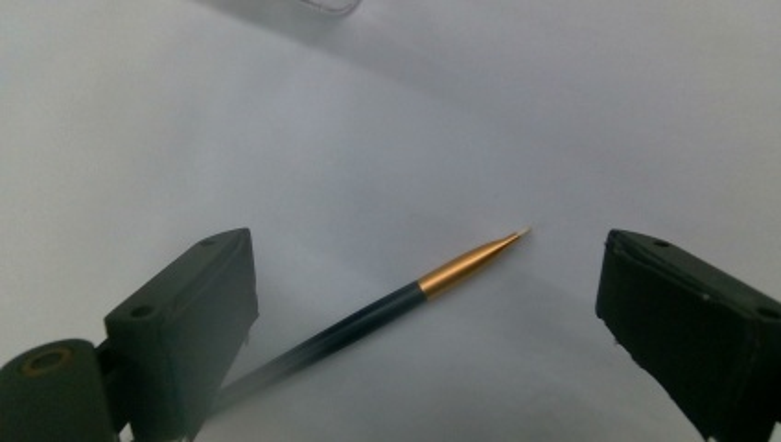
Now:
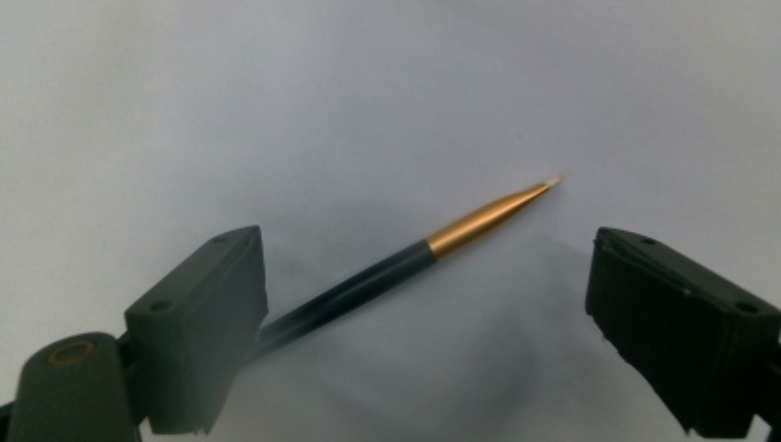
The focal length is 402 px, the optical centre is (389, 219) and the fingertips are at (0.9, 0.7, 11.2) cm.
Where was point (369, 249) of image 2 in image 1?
[354, 296]
